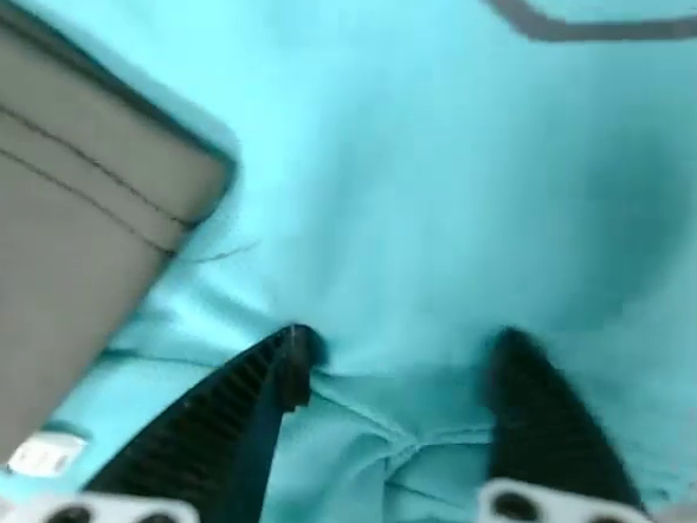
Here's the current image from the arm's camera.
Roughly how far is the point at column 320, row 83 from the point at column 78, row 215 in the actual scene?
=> around 6.1 cm
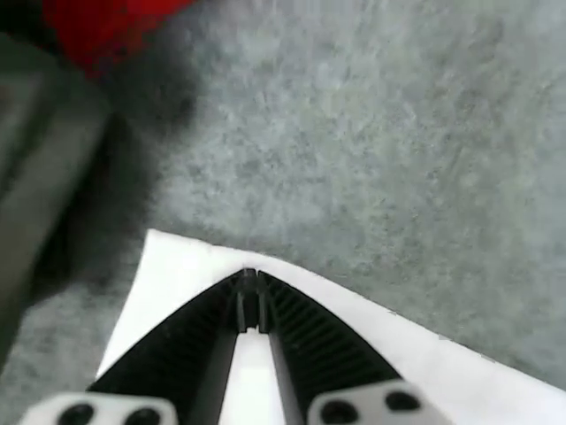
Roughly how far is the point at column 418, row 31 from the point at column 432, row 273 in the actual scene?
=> around 8.1 cm
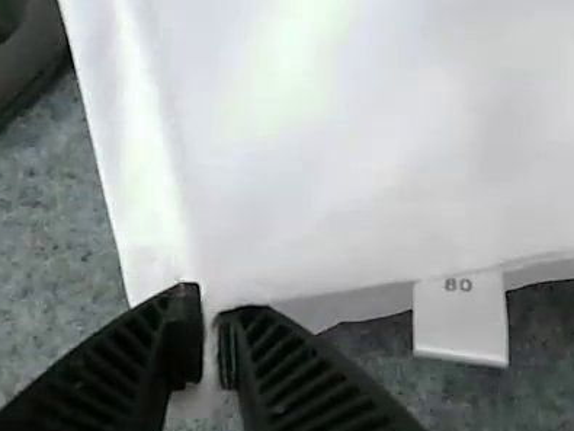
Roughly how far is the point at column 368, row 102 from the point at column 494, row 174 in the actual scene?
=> around 3.2 cm
